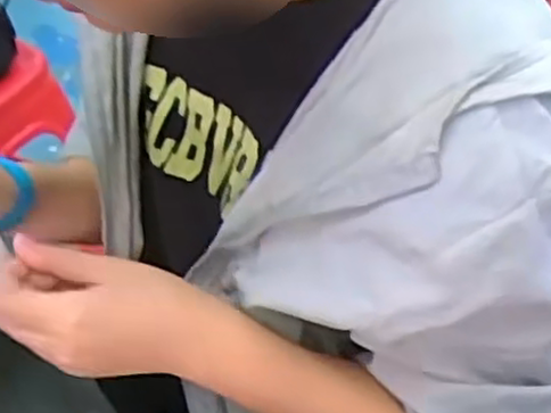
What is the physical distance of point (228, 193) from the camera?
55.8 centimetres

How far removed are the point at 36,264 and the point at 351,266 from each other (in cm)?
17.7

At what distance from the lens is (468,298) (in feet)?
1.394

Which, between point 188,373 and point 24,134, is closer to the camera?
point 188,373

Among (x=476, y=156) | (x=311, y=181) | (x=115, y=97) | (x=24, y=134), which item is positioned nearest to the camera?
(x=476, y=156)

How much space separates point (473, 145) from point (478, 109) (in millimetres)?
17

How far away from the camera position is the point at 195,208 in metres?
0.608

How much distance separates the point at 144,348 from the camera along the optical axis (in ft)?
1.525

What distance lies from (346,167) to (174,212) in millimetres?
206

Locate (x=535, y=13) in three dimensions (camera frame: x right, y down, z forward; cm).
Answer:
(13.8, -10.2, 45.4)

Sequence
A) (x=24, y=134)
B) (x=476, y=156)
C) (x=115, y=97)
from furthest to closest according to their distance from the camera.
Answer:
(x=24, y=134)
(x=115, y=97)
(x=476, y=156)

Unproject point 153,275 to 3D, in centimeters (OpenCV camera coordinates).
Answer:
(-6.9, 3.9, 47.5)

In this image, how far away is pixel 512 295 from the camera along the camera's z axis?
16.78 inches

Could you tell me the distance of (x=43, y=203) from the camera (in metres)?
0.586

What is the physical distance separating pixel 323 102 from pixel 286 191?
0.053 metres

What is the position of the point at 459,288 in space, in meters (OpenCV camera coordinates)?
(0.091, 0.041, 0.423)

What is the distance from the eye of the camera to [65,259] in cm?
47.4

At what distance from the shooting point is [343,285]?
0.453 meters

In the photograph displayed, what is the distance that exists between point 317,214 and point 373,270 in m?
0.042

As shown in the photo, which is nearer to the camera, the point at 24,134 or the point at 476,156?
the point at 476,156

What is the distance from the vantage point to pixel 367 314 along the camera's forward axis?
1.483ft

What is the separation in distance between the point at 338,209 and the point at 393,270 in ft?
0.137

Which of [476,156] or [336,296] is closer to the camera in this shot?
[476,156]
